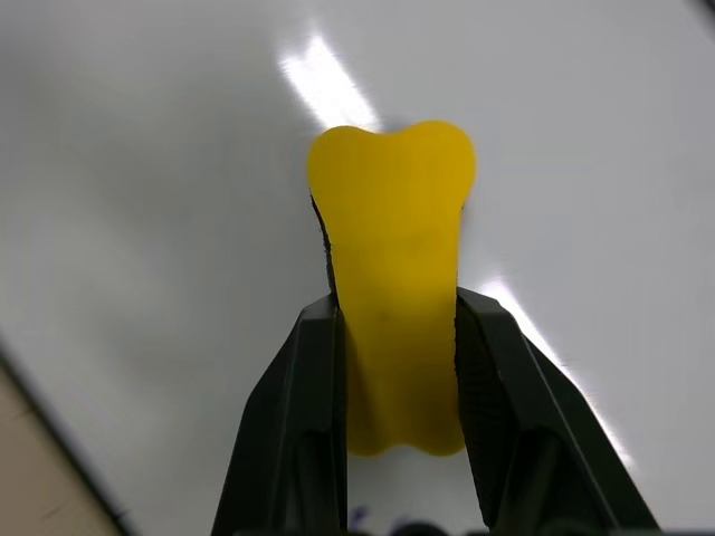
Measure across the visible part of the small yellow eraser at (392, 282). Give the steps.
True span ≈ 6.3 cm
Edges: (392, 133), (392, 446)
Apparent span = 446 - 133 = 313 px
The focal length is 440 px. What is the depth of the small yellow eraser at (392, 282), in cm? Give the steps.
Distance from the camera = focal length · true span / apparent span = 440 · 6.3 / 313 = 8.9 cm
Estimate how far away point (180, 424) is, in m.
0.109
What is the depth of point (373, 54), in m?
0.106
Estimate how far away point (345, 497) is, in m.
0.071
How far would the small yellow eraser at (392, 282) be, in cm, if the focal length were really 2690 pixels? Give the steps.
Distance from the camera = focal length · true span / apparent span = 2690 · 6.3 / 313 = 54.1 cm
